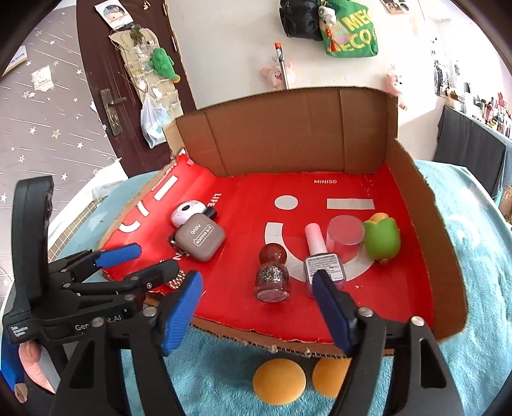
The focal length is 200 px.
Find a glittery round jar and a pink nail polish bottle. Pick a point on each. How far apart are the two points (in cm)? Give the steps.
Glittery round jar: at (272, 277), depth: about 15.8 cm
Pink nail polish bottle: at (319, 259), depth: about 16.7 cm
Difference across the image: about 4.4 cm
Depth difference = 16.7 - 15.8 = 0.9 cm
Total distance = sqrt(difference across the image^2 + depth difference^2) = sqrt(4.4^2 + 0.9^2) = 4.5 cm
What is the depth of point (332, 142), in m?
0.260
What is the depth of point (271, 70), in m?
0.938
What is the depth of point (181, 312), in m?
0.079
